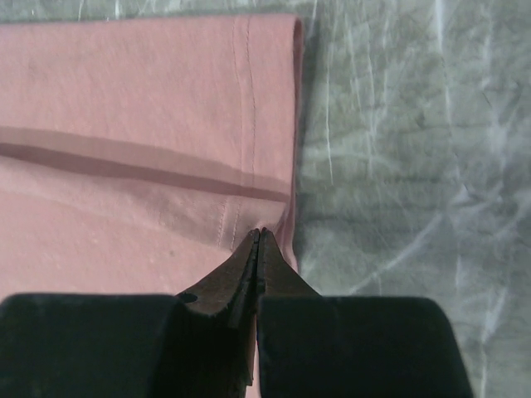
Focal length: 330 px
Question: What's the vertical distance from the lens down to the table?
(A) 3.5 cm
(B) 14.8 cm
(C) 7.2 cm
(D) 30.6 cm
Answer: B

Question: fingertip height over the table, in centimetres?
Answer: 2.2 cm

